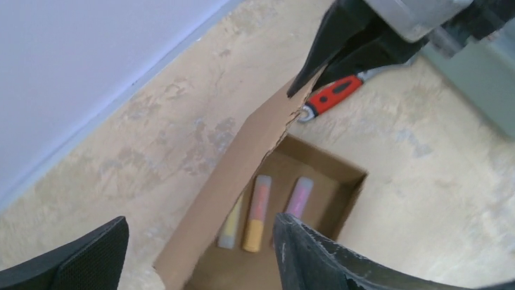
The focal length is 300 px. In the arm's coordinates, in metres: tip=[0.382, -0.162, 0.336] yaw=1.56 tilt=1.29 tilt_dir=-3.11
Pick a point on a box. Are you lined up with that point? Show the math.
Box: pixel (226, 280)
Spot straight below the gripper: (246, 280)
Error right in the picture ≈ -0.029 m
Error up in the picture ≈ 0.000 m
Picture right, in the arm's axes = (cos(yaw), sin(yaw)) = (cos(1.56), sin(1.56)) = (0.011, 1.000)
Picture up, in the arm's axes = (-sin(yaw), cos(yaw)) = (-1.000, 0.011)
Move = error right × picture right + error up × picture up = -0.029 × (0.011, 1.000) + 0.000 × (-1.000, 0.011) = (0.000, -0.029) m
New position = tip + move = (0.382, -0.162) + (0.000, -0.029) = (0.382, -0.191) m
Distance to move = √(0.000² + (-0.029)²) = 0.029 m
Lined up (within 0.02 m)? 0.029 ≥ 0.02, so no
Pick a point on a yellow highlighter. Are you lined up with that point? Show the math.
Yellow highlighter: pixel (252, 238)
Spot straight below the gripper: (246, 280)
Error right in the picture ≈ 0.013 m
Error up in the picture ≈ 0.057 m
Picture right, in the arm's axes = (cos(yaw), sin(yaw)) = (cos(1.56), sin(1.56)) = (0.011, 1.000)
Picture up, in the arm's axes = (-sin(yaw), cos(yaw)) = (-1.000, 0.011)
Move = error right × picture right + error up × picture up = 0.013 × (0.011, 1.000) + 0.057 × (-1.000, 0.011) = (-0.057, 0.014) m
New position = tip + move = (0.382, -0.162) + (-0.057, 0.014) = (0.325, -0.148) m
Distance to move = √((-0.057)² + 0.014²) = 0.059 m
Lined up (within 0.02 m)? 0.059 ≥ 0.02, so no
